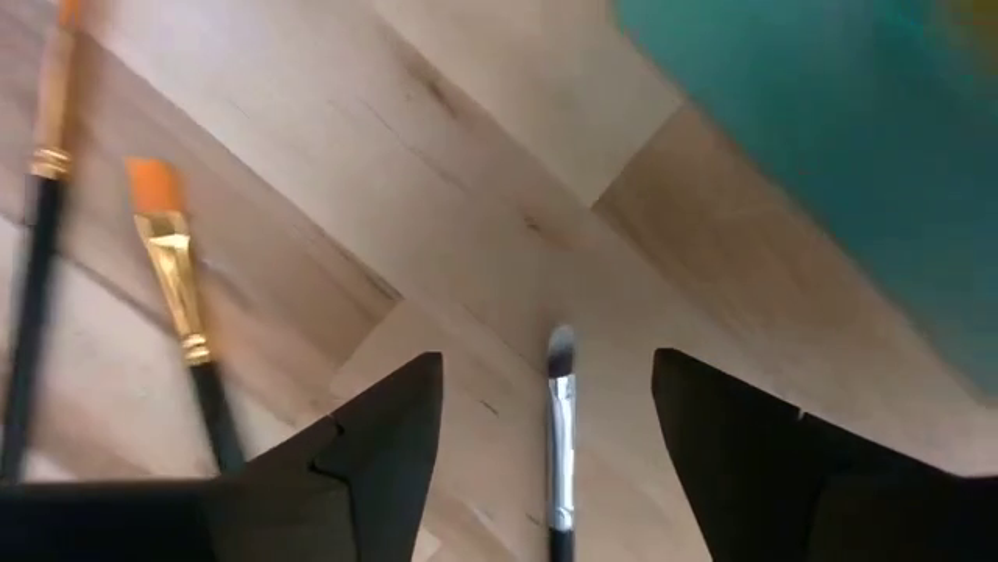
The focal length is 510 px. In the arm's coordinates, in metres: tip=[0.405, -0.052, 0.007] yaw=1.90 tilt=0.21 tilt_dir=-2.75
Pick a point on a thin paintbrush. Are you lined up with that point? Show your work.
Thin paintbrush: pixel (557, 422)
Spot straight below the gripper: (552, 349)
Gap right in the image ~ 0.001 m
Gap up in the image ~ -0.018 m
Image right, in the arm's axes = (cos(yaw), sin(yaw)) = (cos(1.90), sin(1.90)) = (-0.323, 0.946)
Image up, in the arm's axes = (-sin(yaw), cos(yaw)) = (-0.946, -0.323)
Move = gap right * image right + gap up * image up = 0.001 * (-0.323, 0.946) + (-0.018) * (-0.946, -0.323) = (0.017, 0.007) m
Target = tip + move = (0.405, -0.052) + (0.017, 0.007) = (0.422, -0.045) m
Distance to move = sqrt(0.017**2 + 0.007**2) = 0.018 m
Lined up (within 0.02 m)? 0.018 < 0.02, so yes
